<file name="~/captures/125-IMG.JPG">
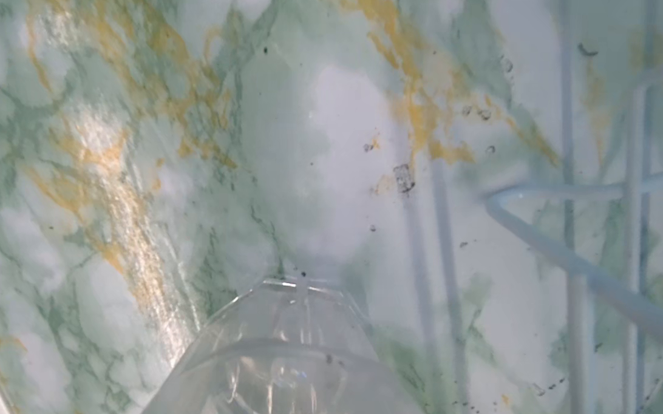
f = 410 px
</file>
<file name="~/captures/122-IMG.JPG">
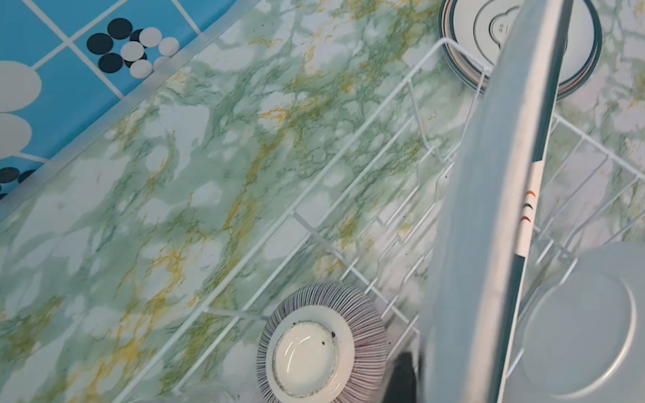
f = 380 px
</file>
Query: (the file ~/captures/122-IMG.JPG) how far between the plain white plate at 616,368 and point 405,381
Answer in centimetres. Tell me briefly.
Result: roughly 21.9 centimetres
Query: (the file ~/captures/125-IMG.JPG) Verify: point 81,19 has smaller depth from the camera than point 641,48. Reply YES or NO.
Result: YES
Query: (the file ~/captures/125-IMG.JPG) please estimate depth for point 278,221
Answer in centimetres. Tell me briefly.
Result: I'd say 13.5 centimetres.
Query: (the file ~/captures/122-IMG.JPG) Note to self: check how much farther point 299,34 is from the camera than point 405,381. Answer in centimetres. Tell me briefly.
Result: Roughly 41.2 centimetres.
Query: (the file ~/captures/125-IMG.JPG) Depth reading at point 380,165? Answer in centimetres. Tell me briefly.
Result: The camera is 13.7 centimetres from point 380,165.
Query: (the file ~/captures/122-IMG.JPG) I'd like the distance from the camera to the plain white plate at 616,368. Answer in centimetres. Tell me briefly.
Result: The plain white plate at 616,368 sits about 21.2 centimetres away.
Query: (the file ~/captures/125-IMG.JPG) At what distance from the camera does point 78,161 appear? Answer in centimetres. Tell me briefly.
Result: 12.0 centimetres or so.
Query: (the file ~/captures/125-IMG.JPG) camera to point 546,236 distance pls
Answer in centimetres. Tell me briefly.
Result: It's about 15.2 centimetres away.
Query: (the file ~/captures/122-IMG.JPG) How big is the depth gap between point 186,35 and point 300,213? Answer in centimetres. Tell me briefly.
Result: Approximately 11.3 centimetres.
